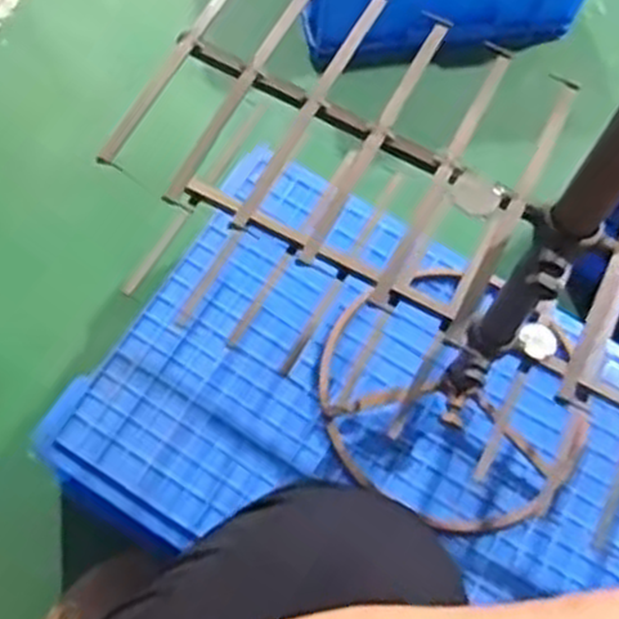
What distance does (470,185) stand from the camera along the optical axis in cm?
49.3

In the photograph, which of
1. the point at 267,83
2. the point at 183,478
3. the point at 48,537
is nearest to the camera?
the point at 267,83

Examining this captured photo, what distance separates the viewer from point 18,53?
3.458 feet

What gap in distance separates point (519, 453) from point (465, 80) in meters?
0.55

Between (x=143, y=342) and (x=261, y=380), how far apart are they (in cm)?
10.4

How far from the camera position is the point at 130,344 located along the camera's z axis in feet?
2.47

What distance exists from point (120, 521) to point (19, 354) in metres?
0.21

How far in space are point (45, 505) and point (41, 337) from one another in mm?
168

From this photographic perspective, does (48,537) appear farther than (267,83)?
Yes

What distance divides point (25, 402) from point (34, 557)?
0.16 metres

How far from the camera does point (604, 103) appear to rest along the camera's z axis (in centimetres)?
107.1

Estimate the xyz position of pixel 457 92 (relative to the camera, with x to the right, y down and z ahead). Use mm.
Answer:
(187, -275, 1123)

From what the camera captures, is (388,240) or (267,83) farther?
(388,240)

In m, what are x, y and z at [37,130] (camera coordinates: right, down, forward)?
(-0.321, -0.211, 1.028)

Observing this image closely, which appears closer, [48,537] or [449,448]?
[449,448]

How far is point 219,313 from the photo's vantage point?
765 mm

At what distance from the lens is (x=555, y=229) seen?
1.586 feet

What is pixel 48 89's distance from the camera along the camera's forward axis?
1047mm

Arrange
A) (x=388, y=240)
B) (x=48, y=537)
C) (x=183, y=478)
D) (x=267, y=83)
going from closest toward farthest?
(x=267, y=83), (x=183, y=478), (x=388, y=240), (x=48, y=537)

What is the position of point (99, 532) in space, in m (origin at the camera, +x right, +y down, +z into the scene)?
(-0.193, 0.203, 0.837)

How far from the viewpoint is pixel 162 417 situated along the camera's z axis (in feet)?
2.40

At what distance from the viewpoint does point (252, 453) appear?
2.406 ft

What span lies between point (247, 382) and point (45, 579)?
1.132ft
